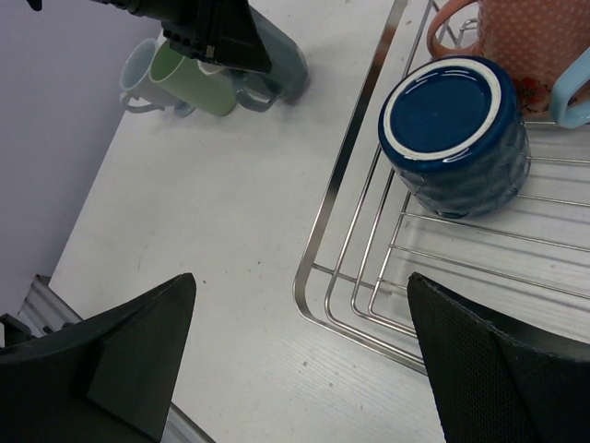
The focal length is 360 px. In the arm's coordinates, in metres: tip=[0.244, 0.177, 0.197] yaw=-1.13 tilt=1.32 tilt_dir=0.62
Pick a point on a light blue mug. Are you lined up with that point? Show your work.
Light blue mug: at (574, 115)
Going straight down, the gripper lands at: (428, 322)
Gap right in the image ≈ 0.124 m
Gap up in the image ≈ 0.114 m
Image right, in the arm's axes = (cos(yaw), sin(yaw)) = (cos(-1.13), sin(-1.13)) = (0.427, -0.904)
Image up, in the arm's axes = (-sin(yaw), cos(yaw)) = (0.904, 0.427)
Move = gap right × image right + gap up × image up = 0.124 × (0.427, -0.904) + 0.114 × (0.904, 0.427) = (0.156, -0.063) m
Target = tip + move = (0.244, 0.177) + (0.156, -0.063) = (0.400, 0.114) m
Length of the move = √(0.156² + (-0.063)²) = 0.168 m
Lined up (within 0.02 m)? 0.168 ≥ 0.02, so no
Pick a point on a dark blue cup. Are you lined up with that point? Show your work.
Dark blue cup: at (454, 138)
Going straight down, the gripper lands at: (428, 322)
Gap right in the image ≈ 0.057 m
Gap up in the image ≈ 0.088 m
Image right, in the arm's axes = (cos(yaw), sin(yaw)) = (cos(-1.13), sin(-1.13)) = (0.427, -0.904)
Image up, in the arm's axes = (-sin(yaw), cos(yaw)) = (0.904, 0.427)
Move = gap right × image right + gap up × image up = 0.057 × (0.427, -0.904) + 0.088 × (0.904, 0.427) = (0.104, -0.014) m
Target = tip + move = (0.244, 0.177) + (0.104, -0.014) = (0.348, 0.163) m
Length of the move = √(0.104² + (-0.014)²) = 0.105 m
Lined up (within 0.02 m)? 0.105 ≥ 0.02, so no
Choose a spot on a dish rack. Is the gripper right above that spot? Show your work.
Dish rack: at (519, 260)
Going straight down, the gripper lands at: (428, 322)
Gap right in the image ≈ 0.073 m
Gap up in the image ≈ 0.040 m
Image right, in the arm's axes = (cos(yaw), sin(yaw)) = (cos(-1.13), sin(-1.13)) = (0.427, -0.904)
Image up, in the arm's axes = (-sin(yaw), cos(yaw)) = (0.904, 0.427)
Move = gap right × image right + gap up × image up = 0.073 × (0.427, -0.904) + 0.040 × (0.904, 0.427) = (0.067, -0.049) m
Target = tip + move = (0.244, 0.177) + (0.067, -0.049) = (0.311, 0.128) m
Length of the move = √(0.067² + (-0.049)²) = 0.083 m
Lined up (within 0.02 m)? 0.083 ≥ 0.02, so no
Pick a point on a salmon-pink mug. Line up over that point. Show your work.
Salmon-pink mug: at (533, 37)
Going straight down, the gripper lands at: (428, 322)
Gap right in the image ≈ 0.109 m
Gap up in the image ≈ 0.143 m
Image right, in the arm's axes = (cos(yaw), sin(yaw)) = (cos(-1.13), sin(-1.13)) = (0.427, -0.904)
Image up, in the arm's axes = (-sin(yaw), cos(yaw)) = (0.904, 0.427)
Move = gap right × image right + gap up × image up = 0.109 × (0.427, -0.904) + 0.143 × (0.904, 0.427) = (0.176, -0.037) m
Target = tip + move = (0.244, 0.177) + (0.176, -0.037) = (0.420, 0.140) m
Length of the move = √(0.176² + (-0.037)²) = 0.180 m
Lined up before the move (within 0.02 m)? 0.180 ≥ 0.02, so no
